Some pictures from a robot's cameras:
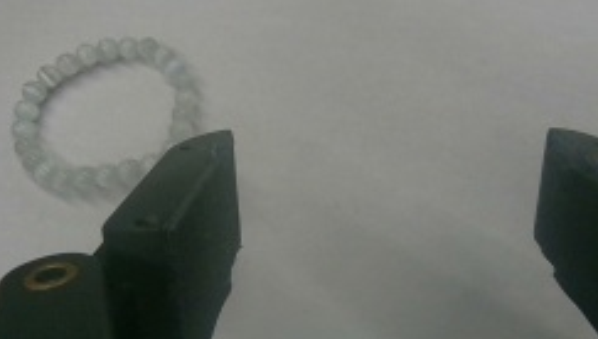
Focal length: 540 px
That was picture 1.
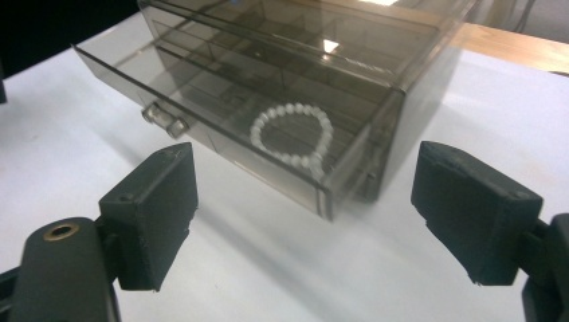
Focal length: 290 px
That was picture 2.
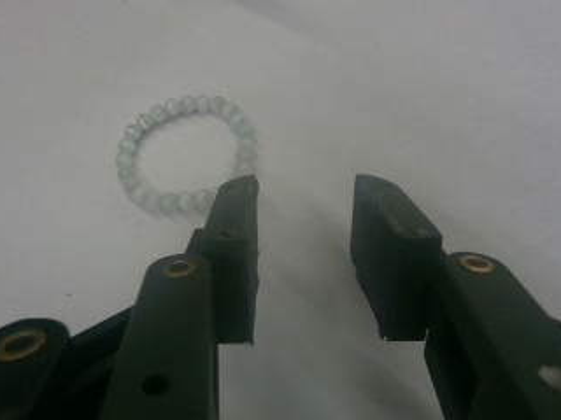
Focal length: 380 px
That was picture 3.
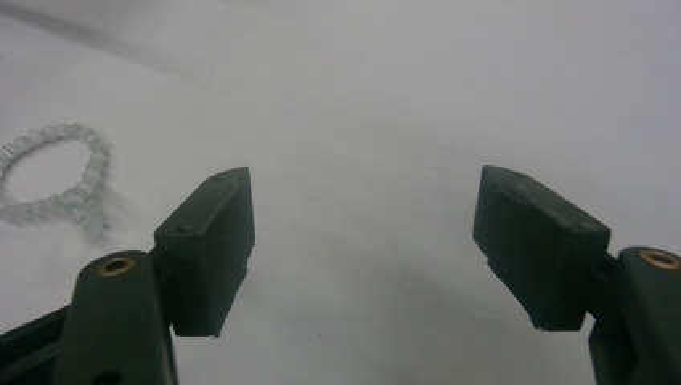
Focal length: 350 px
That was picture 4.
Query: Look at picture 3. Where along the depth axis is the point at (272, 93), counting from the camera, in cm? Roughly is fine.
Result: 14 cm.
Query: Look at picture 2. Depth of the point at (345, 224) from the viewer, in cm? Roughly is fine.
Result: 21 cm.
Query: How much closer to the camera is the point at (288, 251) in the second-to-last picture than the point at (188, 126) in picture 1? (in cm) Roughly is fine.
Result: 2 cm.
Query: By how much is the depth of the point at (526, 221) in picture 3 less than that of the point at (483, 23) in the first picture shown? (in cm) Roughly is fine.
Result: 3 cm.
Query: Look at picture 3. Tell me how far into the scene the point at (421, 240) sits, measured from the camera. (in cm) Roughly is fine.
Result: 7 cm.
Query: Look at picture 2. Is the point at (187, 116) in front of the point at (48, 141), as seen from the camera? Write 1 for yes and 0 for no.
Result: 1
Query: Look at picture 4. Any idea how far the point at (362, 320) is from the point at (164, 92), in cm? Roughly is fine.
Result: 14 cm.
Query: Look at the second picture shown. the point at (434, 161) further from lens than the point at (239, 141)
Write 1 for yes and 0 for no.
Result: 0
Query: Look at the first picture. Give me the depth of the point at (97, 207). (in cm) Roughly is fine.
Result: 14 cm.
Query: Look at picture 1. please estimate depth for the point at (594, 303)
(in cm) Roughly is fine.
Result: 8 cm.
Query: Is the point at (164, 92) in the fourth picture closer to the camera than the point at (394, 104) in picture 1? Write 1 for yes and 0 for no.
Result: 0
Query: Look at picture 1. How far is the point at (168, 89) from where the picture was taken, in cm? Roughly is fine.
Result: 15 cm.
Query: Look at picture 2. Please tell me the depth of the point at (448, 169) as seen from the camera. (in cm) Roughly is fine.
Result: 8 cm.
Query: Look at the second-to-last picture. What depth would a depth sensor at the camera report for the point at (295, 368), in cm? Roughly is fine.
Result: 11 cm.
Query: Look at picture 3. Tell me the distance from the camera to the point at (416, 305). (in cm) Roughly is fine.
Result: 7 cm.
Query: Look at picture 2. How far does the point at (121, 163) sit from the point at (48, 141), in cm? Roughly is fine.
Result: 10 cm.
